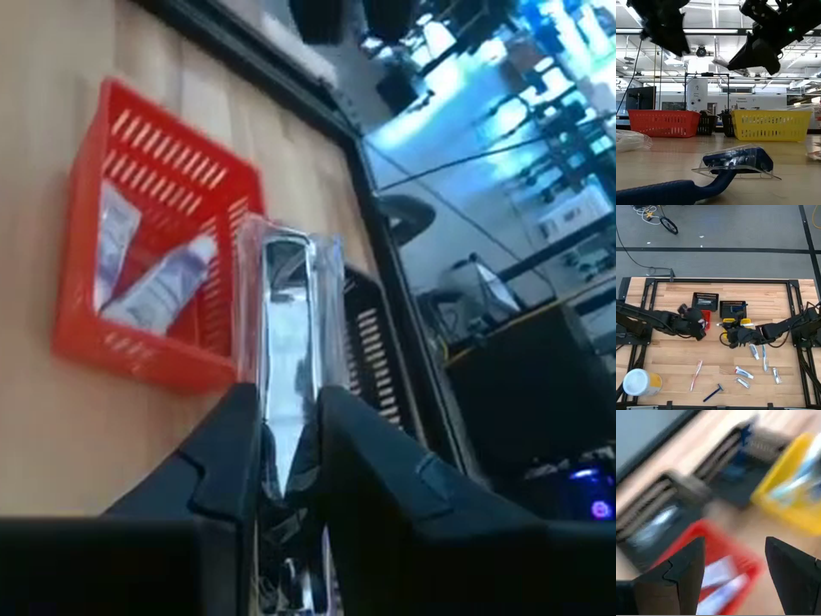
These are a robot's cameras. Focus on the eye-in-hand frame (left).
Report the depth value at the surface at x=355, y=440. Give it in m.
~0.081 metres
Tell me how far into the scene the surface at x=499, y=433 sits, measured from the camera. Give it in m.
~2.534 metres
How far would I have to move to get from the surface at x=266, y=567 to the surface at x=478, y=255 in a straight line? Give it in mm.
~3797 millimetres
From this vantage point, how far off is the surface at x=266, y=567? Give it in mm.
~88 millimetres
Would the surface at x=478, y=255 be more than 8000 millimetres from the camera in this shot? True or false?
False
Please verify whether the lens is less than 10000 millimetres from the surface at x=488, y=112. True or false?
True
